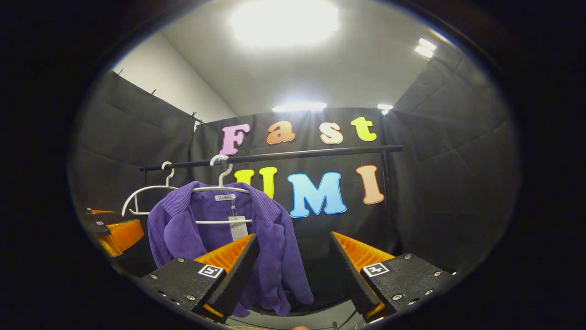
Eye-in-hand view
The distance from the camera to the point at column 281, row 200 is 0.896 m.
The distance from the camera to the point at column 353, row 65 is 1.532 m.
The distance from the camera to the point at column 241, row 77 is 1.799 m.
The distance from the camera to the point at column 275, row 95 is 2.325 m.
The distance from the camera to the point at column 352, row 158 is 0.950 m.
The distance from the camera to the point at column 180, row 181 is 0.922 m.
